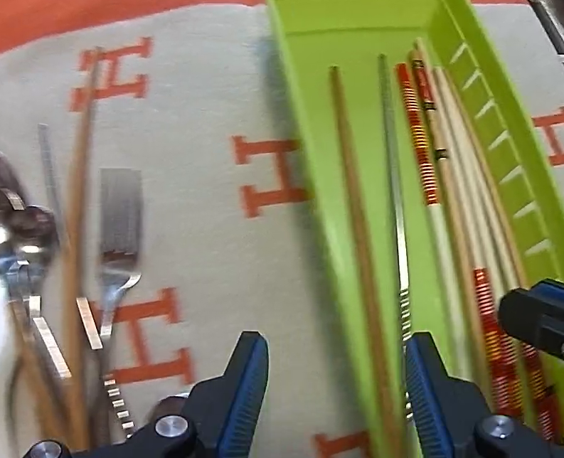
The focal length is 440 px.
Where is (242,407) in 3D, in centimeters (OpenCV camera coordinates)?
(-1.0, 4.0, 9.2)

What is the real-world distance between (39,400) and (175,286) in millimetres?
84

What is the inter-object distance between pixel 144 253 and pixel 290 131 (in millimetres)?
93

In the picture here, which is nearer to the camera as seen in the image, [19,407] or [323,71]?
[19,407]

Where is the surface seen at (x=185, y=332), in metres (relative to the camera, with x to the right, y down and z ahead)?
(-0.043, 0.044, 0.184)

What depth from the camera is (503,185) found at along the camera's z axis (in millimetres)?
203

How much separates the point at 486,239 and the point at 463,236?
1.2 centimetres

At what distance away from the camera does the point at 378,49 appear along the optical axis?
236 millimetres

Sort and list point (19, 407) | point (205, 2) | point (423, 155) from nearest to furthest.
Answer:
point (19, 407)
point (423, 155)
point (205, 2)

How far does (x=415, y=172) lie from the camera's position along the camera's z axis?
213mm

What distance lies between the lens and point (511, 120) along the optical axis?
190 mm

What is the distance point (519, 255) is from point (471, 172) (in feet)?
0.16

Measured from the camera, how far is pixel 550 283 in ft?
0.46

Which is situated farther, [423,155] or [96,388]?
[423,155]

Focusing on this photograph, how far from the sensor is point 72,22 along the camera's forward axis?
231 mm

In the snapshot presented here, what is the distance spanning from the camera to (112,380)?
17.3 cm

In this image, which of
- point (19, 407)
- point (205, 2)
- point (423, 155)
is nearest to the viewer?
point (19, 407)

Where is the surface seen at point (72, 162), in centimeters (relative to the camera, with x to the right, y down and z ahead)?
(-10.7, -3.3, 20.4)

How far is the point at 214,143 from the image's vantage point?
21.2 cm

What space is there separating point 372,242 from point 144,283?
0.11 metres

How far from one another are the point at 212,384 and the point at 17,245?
14.0 centimetres

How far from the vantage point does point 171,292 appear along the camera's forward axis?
18.9cm

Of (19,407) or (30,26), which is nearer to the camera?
(19,407)
